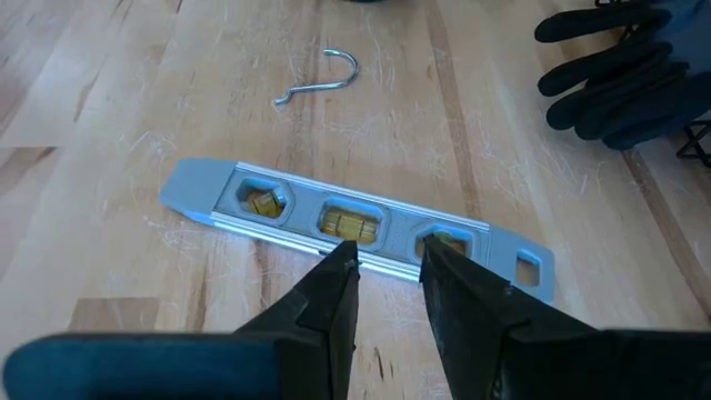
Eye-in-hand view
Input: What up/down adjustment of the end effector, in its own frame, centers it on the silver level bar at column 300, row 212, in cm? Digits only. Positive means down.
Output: 2.4
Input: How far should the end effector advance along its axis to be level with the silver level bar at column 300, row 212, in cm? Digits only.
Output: 9.4
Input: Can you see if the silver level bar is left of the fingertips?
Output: yes
